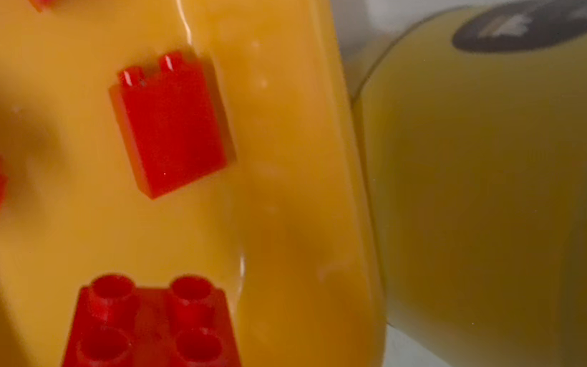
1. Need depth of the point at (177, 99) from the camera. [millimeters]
Looks like 162 millimeters.
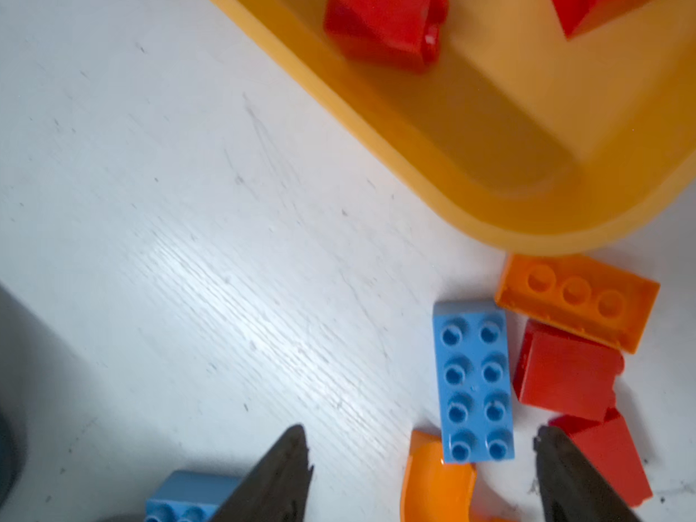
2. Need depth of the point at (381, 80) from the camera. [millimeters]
Looks like 165 millimeters.
